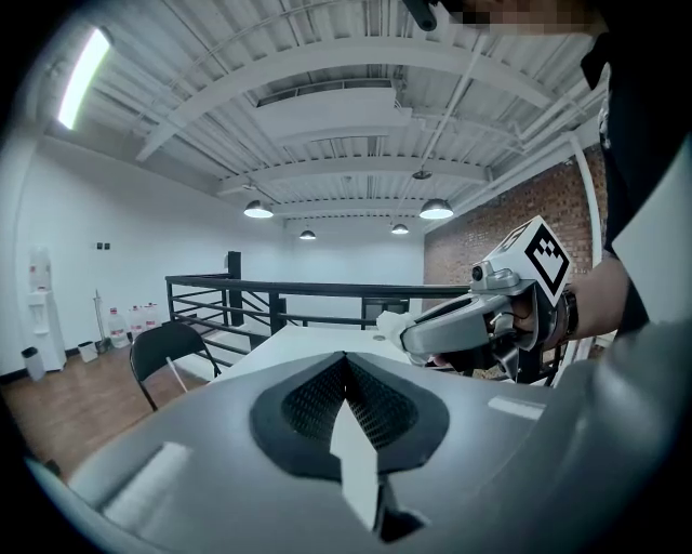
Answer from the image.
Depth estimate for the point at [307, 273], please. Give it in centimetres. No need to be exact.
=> 551 centimetres
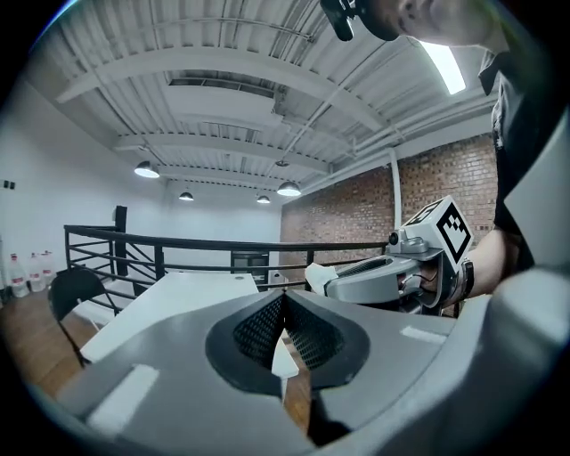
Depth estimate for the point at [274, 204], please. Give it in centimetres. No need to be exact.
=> 583 centimetres
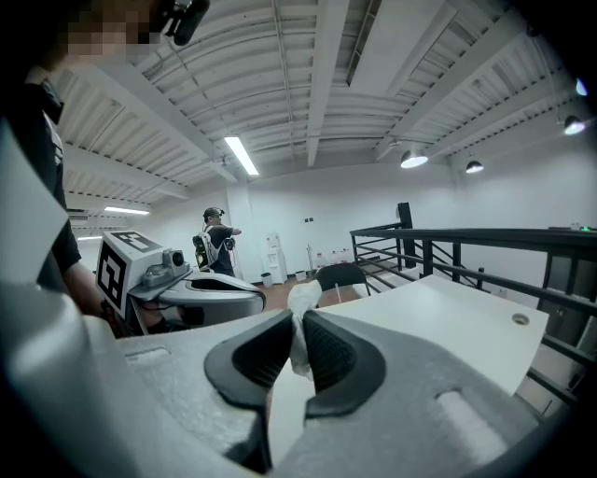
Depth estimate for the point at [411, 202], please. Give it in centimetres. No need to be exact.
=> 325 centimetres
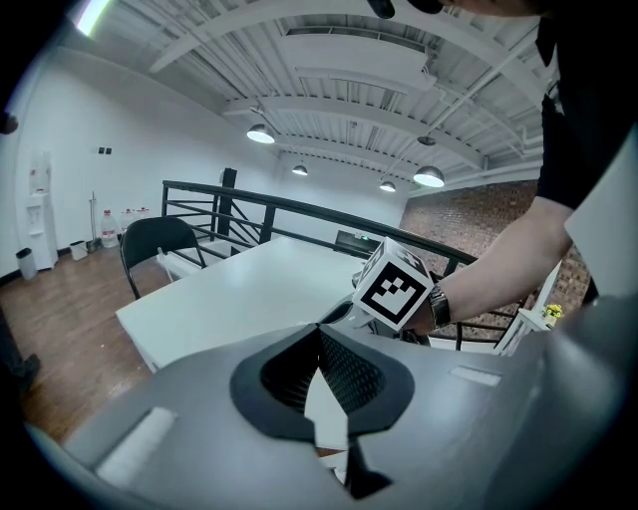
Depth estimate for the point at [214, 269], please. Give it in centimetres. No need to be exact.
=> 36 centimetres
